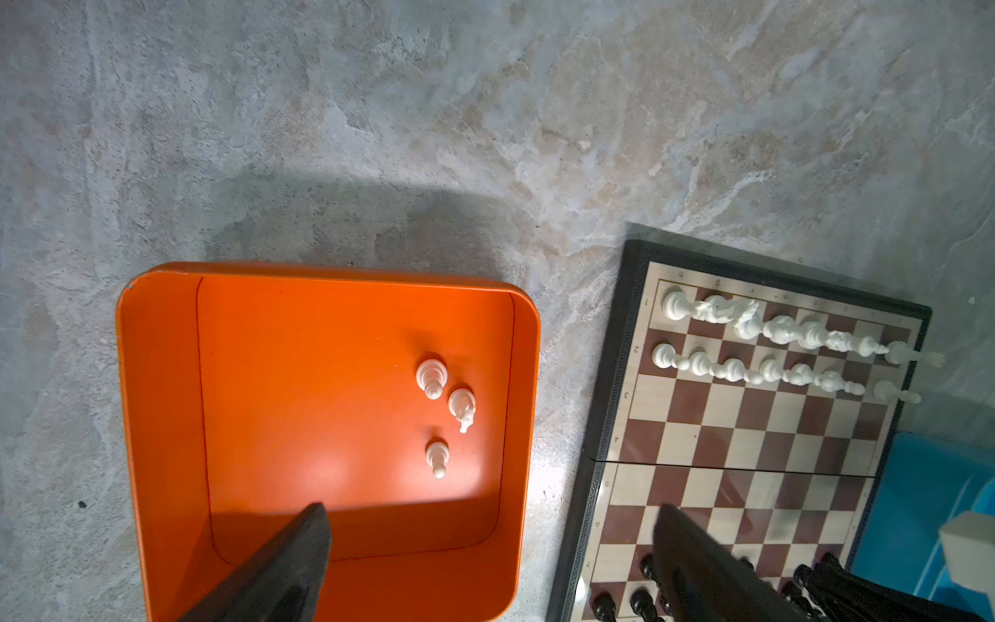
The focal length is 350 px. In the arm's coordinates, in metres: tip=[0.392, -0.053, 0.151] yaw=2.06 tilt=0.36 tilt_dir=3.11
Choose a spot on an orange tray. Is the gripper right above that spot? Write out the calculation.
Orange tray: at (278, 409)
Going straight down, the gripper lands at: (448, 371)
Gap right in the picture: about -0.103 m
Gap up in the picture: about -0.019 m
Picture right, in the arm's axes = (cos(yaw), sin(yaw)) = (cos(2.06), sin(2.06)) = (-0.470, 0.883)
Picture up, in the arm's axes = (-sin(yaw), cos(yaw)) = (-0.883, -0.470)
Move = gap right * picture right + gap up * picture up = -0.103 * (-0.470, 0.883) + (-0.019) * (-0.883, -0.470) = (0.065, -0.082) m
Target = tip + move = (0.392, -0.053) + (0.065, -0.082) = (0.457, -0.135) m
Distance to move = sqrt(0.065^2 + (-0.082)^2) = 0.105 m
Lined up (within 0.02 m)? 0.105 >= 0.02, so no
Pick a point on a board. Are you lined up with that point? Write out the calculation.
Board: at (765, 456)
Going straight down, the gripper lands at: (448, 371)
Gap right in the picture: about 0.254 m
Gap up in the picture: about -0.081 m
Picture right, in the arm's axes = (cos(yaw), sin(yaw)) = (cos(2.06), sin(2.06)) = (-0.470, 0.883)
Picture up, in the arm's axes = (-sin(yaw), cos(yaw)) = (-0.883, -0.470)
Move = gap right * picture right + gap up * picture up = 0.254 * (-0.470, 0.883) + (-0.081) * (-0.883, -0.470) = (-0.048, 0.262) m
Target = tip + move = (0.392, -0.053) + (-0.048, 0.262) = (0.344, 0.209) m
Distance to move = sqrt((-0.048)^2 + 0.262^2) = 0.266 m
Lined up (within 0.02 m)? 0.266 >= 0.02, so no
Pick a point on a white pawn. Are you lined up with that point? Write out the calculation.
White pawn: at (886, 392)
Going straight down, the gripper lands at: (448, 371)
Gap right in the picture: about 0.365 m
Gap up in the picture: about -0.036 m
Picture right, in the arm's axes = (cos(yaw), sin(yaw)) = (cos(2.06), sin(2.06)) = (-0.470, 0.883)
Picture up, in the arm's axes = (-sin(yaw), cos(yaw)) = (-0.883, -0.470)
Move = gap right * picture right + gap up * picture up = 0.365 * (-0.470, 0.883) + (-0.036) * (-0.883, -0.470) = (-0.140, 0.339) m
Target = tip + move = (0.392, -0.053) + (-0.140, 0.339) = (0.252, 0.286) m
Distance to move = sqrt((-0.140)^2 + 0.339^2) = 0.367 m
Lined up (within 0.02 m)? 0.367 >= 0.02, so no
